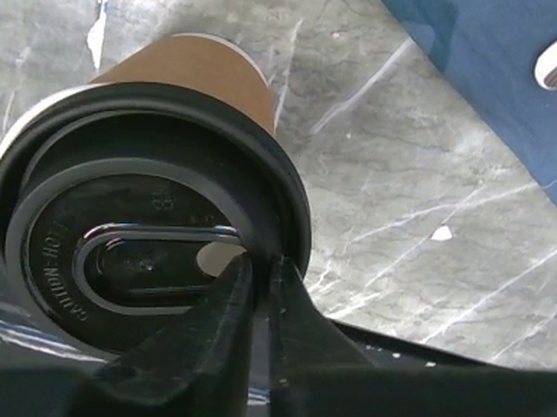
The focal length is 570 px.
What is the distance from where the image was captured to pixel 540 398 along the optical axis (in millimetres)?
32

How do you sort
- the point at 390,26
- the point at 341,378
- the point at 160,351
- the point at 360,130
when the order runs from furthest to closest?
the point at 360,130 > the point at 390,26 > the point at 160,351 > the point at 341,378

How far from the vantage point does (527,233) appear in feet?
0.876

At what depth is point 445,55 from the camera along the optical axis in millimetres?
218

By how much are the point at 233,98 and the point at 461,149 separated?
0.398ft

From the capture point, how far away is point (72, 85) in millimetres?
248

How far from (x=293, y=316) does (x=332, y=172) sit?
0.163 m

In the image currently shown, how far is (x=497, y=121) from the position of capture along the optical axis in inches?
9.20

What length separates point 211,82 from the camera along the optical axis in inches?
6.61

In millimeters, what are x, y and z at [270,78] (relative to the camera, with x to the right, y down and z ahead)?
(-3, -54, 237)

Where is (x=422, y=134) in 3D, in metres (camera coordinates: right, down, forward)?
(0.062, -0.032, 0.244)

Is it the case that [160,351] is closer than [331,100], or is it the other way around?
[160,351]

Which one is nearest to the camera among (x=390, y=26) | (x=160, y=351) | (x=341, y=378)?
(x=341, y=378)

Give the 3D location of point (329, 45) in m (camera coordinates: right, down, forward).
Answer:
(0.021, -0.065, 0.227)

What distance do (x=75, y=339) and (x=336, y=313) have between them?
0.172 meters

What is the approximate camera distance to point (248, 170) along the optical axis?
14.3 cm

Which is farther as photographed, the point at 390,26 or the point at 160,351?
the point at 390,26

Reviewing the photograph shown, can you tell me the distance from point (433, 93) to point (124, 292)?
0.487ft

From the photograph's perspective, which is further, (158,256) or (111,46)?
(111,46)

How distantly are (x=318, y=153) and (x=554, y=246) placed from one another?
123mm

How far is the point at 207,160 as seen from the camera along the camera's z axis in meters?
0.135

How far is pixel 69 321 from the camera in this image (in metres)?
0.162

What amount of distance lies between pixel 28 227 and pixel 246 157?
0.187ft
